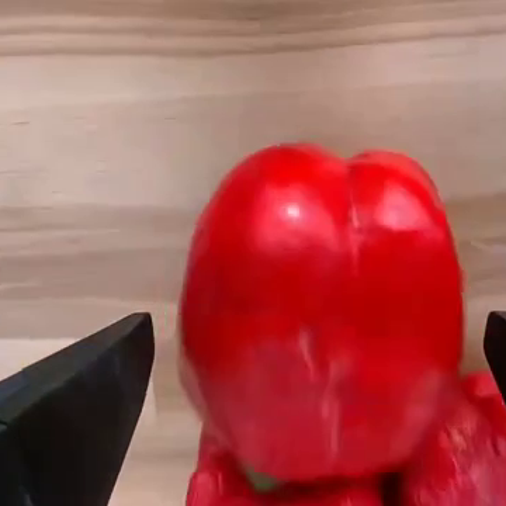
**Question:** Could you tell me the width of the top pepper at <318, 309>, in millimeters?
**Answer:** 75 mm

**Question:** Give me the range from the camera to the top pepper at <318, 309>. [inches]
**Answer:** 4.2 in

